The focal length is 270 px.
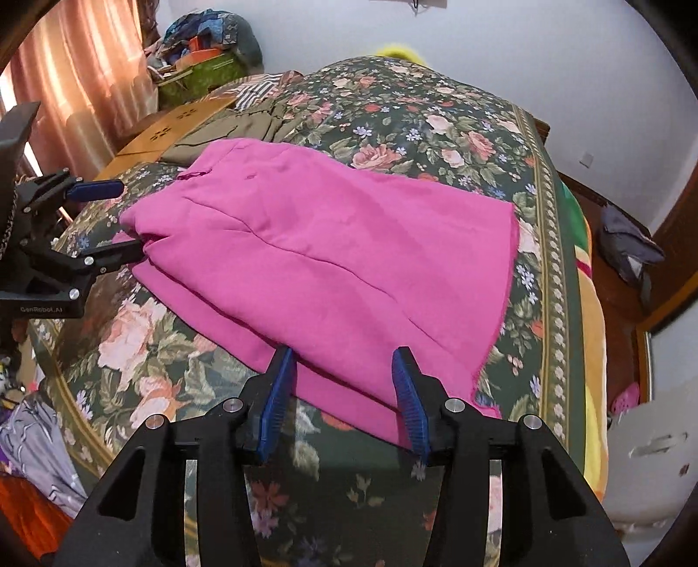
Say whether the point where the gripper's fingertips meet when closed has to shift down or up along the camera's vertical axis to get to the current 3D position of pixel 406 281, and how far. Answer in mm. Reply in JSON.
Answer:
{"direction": "up", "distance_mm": 41}

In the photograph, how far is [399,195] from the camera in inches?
8.60

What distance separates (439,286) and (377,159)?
229 millimetres

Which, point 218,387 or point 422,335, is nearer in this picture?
point 218,387

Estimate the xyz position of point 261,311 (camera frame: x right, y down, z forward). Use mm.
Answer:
(-38, 10, 124)

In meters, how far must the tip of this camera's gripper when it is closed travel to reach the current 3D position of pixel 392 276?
0.062

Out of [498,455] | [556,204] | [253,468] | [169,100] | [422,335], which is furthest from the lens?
[169,100]

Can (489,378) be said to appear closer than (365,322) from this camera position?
No

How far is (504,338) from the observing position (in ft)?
0.627

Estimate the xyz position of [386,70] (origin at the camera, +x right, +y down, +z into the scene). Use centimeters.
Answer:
(11.7, -56.8, 52.2)

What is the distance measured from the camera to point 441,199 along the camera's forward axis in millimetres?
224

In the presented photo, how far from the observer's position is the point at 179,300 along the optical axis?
13.6cm

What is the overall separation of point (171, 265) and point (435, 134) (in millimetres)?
362

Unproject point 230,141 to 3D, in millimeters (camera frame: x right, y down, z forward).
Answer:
(-123, -164, 248)

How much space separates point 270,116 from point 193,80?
131.2 cm

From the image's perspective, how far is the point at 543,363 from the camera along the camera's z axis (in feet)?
0.602

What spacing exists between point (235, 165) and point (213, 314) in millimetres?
157

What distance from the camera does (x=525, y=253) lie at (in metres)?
0.250

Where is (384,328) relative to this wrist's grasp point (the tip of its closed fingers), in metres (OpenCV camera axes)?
(0.020, -0.017, 0.001)

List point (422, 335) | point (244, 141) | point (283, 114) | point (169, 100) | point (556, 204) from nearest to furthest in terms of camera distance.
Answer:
point (422, 335) → point (244, 141) → point (556, 204) → point (283, 114) → point (169, 100)

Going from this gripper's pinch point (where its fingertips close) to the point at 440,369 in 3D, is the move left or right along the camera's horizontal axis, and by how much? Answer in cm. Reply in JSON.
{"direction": "right", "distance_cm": 4.9}

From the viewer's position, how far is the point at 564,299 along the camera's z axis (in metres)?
0.220

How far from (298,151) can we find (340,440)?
23.8 cm

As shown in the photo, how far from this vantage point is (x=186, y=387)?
0.108 m

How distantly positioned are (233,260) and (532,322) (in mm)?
254

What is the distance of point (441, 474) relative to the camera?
0.111 metres
